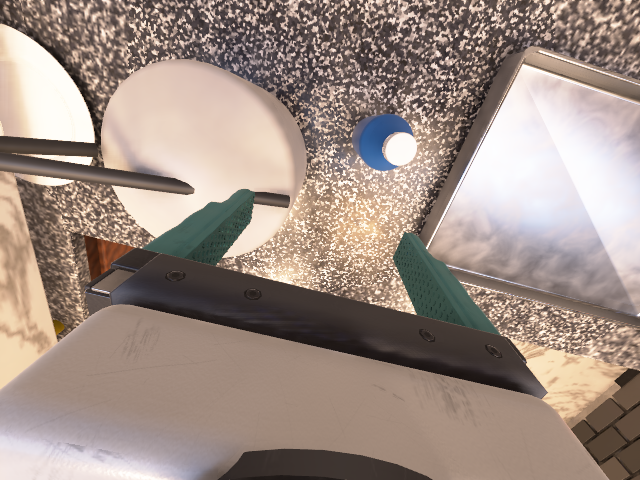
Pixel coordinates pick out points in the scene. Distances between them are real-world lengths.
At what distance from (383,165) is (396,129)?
0.145 feet

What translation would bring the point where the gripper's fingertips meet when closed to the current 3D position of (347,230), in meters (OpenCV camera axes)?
(0.053, -0.010, 0.346)

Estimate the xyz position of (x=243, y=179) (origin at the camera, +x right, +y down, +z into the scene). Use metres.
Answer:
(-0.082, -0.065, 0.269)

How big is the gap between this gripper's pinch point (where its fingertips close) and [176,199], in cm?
17.5

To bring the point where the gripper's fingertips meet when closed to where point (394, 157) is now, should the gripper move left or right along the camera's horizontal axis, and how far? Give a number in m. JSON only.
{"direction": "right", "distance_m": 0.071}

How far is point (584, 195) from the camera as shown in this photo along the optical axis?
0.46 metres

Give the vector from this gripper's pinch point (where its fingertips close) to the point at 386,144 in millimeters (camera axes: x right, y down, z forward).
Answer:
(62, -87, 69)

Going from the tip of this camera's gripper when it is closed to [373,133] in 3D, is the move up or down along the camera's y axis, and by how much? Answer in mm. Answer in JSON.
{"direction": "up", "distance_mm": 117}

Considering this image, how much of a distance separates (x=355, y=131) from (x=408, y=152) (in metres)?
0.17

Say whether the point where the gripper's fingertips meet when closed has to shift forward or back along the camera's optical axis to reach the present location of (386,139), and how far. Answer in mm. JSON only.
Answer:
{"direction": "forward", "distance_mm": 76}

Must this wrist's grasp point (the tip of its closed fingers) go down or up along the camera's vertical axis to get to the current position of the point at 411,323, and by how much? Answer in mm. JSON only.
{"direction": "down", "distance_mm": 35}

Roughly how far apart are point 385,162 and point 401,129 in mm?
39

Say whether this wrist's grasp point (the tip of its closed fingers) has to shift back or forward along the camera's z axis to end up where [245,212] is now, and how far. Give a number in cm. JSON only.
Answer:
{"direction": "back", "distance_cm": 2.2}

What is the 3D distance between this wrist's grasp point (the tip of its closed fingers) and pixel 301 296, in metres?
0.12

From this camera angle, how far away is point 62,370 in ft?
0.13

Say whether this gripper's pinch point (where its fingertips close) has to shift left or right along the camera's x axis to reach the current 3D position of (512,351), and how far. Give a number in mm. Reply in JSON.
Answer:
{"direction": "right", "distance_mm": 52}

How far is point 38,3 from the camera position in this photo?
0.39 m

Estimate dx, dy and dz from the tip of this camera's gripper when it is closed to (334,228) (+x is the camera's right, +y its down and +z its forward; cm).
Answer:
(2.5, -1.4, 34.5)

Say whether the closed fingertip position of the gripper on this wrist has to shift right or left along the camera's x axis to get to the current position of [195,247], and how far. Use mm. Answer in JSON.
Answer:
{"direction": "left", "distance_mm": 55}

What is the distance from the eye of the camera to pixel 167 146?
238 mm
